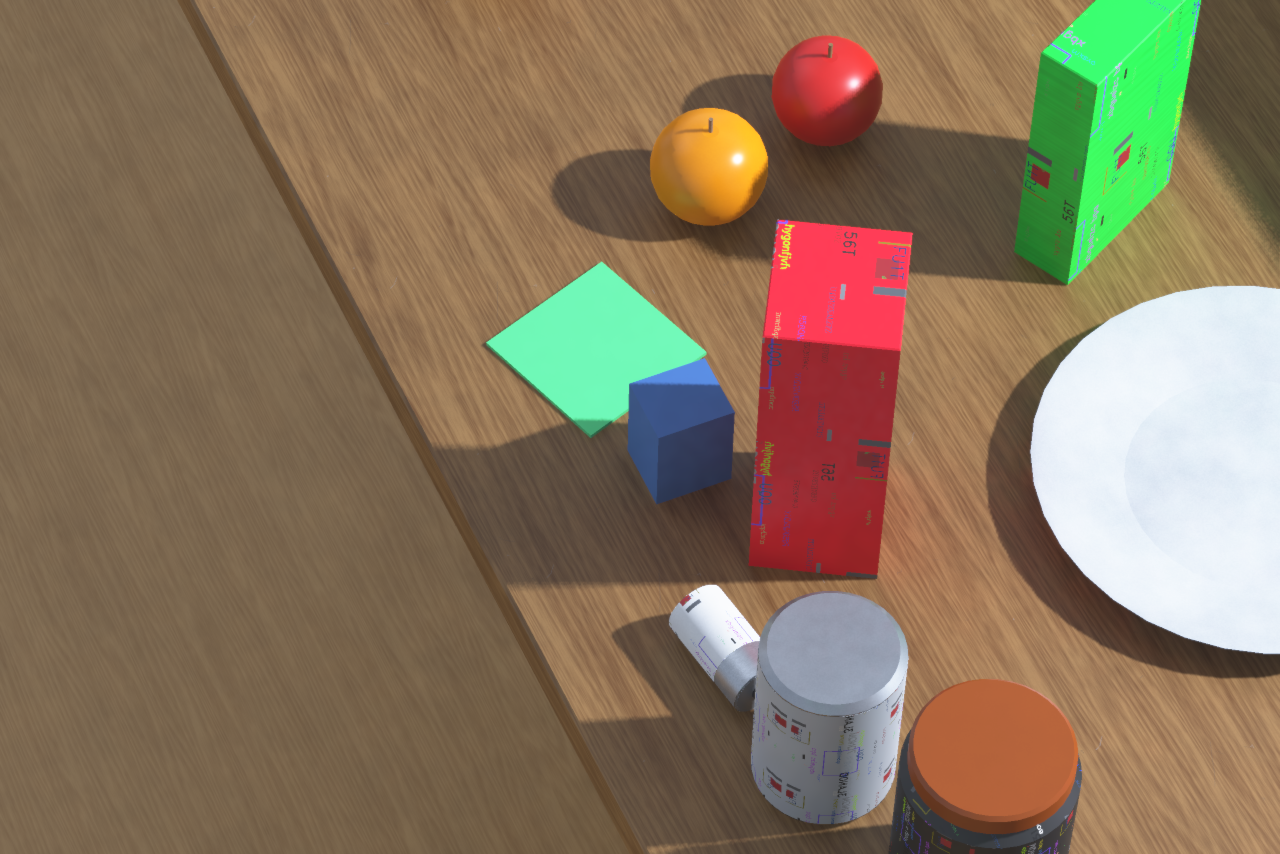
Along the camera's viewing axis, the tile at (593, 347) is 2.34 metres out.
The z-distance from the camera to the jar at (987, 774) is 2.02 metres.
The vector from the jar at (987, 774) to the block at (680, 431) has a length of 0.30 metres.
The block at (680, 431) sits 2.23 metres from the camera.
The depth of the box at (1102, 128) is 2.28 metres.
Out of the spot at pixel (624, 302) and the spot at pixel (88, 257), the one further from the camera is the spot at pixel (88, 257).
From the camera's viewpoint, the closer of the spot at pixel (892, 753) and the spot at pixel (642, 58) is the spot at pixel (892, 753).
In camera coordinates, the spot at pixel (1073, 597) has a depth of 2.25 metres.
